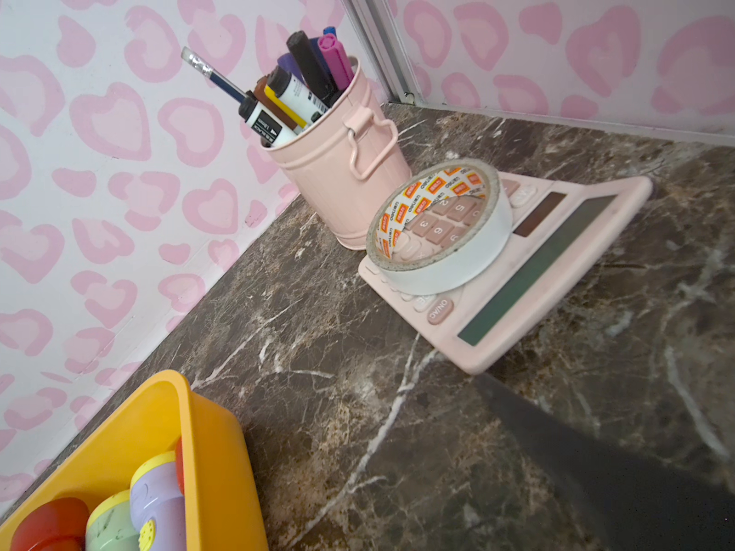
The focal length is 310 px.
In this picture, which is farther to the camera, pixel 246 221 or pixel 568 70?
pixel 246 221

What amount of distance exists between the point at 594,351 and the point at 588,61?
0.223 meters

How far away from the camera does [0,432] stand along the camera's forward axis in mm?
403

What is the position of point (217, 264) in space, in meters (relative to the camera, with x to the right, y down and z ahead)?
(-0.236, -0.017, 0.467)

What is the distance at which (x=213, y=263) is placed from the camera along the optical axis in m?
0.463

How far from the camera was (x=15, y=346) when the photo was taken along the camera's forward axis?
373mm

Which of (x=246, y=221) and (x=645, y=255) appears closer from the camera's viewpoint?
(x=645, y=255)

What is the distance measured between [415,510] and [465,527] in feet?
0.083

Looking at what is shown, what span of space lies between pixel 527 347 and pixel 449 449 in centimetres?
6.9

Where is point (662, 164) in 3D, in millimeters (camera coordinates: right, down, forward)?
(191, -68, 218)

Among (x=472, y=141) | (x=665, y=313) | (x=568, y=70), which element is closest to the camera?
(x=665, y=313)

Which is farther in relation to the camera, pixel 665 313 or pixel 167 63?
pixel 167 63

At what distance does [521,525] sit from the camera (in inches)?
5.70

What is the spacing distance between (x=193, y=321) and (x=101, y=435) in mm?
170

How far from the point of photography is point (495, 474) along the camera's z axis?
0.161m

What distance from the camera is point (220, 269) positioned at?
18.58 inches

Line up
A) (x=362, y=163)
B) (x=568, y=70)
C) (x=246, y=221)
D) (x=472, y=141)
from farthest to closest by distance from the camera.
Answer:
(x=246, y=221) > (x=472, y=141) > (x=568, y=70) > (x=362, y=163)

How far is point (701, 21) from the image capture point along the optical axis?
200 millimetres

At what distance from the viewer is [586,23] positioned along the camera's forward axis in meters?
0.245

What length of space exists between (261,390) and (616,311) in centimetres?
25.3

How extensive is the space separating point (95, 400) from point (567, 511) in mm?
605

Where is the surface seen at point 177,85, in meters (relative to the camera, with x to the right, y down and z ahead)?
(-0.233, -0.217, 0.356)

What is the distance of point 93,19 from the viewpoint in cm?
29.8
